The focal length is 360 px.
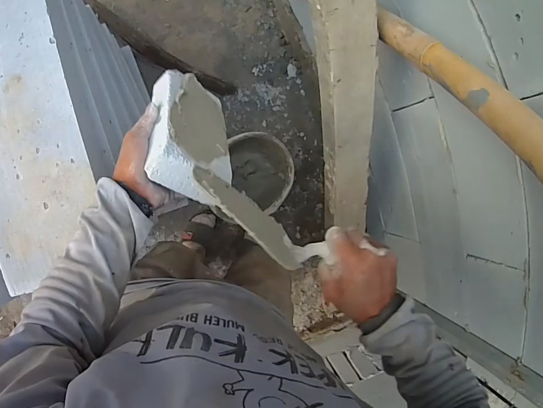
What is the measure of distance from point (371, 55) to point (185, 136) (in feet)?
1.285

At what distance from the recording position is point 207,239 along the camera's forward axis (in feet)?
4.075

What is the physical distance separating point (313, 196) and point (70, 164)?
1.010m

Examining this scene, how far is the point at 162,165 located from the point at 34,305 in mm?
206

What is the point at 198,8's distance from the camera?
123.0cm

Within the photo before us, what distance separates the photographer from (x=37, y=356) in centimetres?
23.7

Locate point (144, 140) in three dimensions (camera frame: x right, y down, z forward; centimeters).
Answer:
(-14.9, -7.6, 39.9)

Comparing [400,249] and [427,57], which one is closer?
[427,57]

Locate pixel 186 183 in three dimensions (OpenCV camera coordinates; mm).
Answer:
(-98, -24, 402)

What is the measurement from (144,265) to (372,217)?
0.814 metres

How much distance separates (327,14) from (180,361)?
1.690 feet

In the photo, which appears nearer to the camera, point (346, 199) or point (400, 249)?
point (346, 199)

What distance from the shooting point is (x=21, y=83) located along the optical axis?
0.419 m

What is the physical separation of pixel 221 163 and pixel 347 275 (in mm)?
202

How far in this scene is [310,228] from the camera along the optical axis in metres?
1.387

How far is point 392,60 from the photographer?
77.9cm

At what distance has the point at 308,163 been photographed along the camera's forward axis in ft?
4.365

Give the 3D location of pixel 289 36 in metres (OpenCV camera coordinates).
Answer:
(0.102, -0.634, 1.278)

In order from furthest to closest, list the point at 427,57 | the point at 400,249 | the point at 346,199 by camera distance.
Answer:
the point at 400,249
the point at 346,199
the point at 427,57

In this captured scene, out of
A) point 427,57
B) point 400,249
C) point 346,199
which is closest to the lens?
point 427,57

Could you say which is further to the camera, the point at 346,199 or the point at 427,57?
the point at 346,199

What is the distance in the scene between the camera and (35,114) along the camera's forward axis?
1.405ft

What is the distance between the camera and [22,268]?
1.411ft
